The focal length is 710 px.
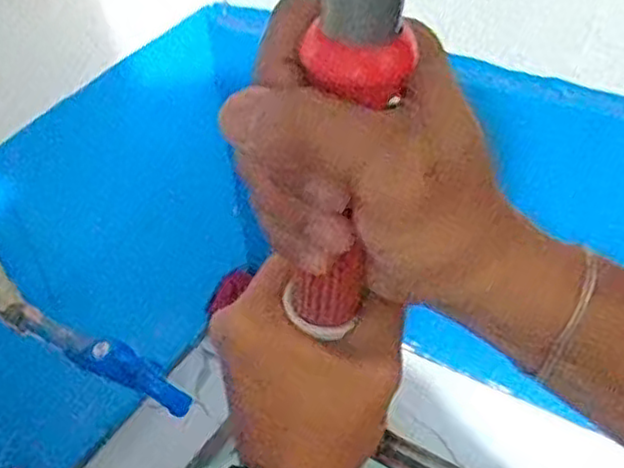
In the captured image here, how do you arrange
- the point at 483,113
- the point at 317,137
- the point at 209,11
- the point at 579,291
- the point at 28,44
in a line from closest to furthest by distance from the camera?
the point at 317,137
the point at 579,291
the point at 28,44
the point at 483,113
the point at 209,11

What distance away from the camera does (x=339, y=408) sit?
30.5 centimetres

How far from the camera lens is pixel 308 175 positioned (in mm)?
236

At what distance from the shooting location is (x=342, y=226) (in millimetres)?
247

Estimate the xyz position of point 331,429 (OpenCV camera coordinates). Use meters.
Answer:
(0.008, 0.085, 0.305)

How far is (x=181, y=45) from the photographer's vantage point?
76.4cm

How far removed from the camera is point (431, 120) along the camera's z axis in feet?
0.790

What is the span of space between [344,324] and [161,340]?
534mm

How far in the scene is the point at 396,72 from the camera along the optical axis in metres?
0.228

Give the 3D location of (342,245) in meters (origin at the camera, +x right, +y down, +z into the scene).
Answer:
(0.011, 0.004, 0.254)

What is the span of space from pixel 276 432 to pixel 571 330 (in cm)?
12.8

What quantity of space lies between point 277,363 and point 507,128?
42.4 cm

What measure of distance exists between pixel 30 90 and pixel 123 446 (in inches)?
17.33

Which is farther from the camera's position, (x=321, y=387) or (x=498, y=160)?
(x=498, y=160)

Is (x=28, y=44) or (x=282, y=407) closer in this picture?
(x=282, y=407)

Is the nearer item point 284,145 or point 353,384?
point 284,145

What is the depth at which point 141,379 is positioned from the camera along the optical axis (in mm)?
533

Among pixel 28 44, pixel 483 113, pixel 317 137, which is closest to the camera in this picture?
pixel 317 137

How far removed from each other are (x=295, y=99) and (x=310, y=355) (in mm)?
123

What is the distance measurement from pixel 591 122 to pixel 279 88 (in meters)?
0.454

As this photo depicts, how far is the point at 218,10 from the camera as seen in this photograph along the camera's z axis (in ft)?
2.509

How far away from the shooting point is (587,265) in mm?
273

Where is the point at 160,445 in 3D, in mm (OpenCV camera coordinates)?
(-179, 250, 818)
